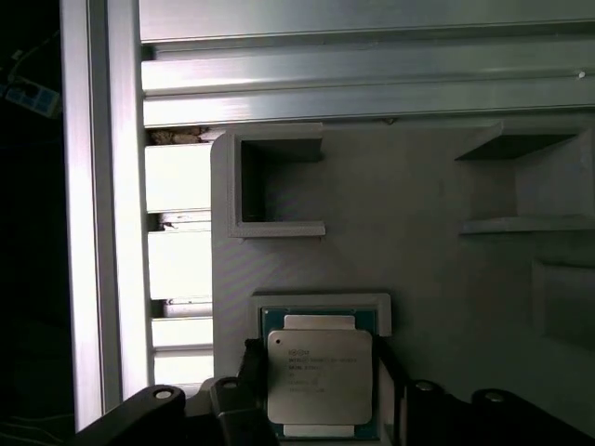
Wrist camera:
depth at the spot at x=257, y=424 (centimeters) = 8.4
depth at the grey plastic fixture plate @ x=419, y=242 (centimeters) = 16.0
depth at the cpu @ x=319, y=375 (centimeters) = 14.6
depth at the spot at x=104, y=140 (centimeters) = 17.0
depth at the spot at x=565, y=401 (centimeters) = 15.8
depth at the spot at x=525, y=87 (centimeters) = 16.8
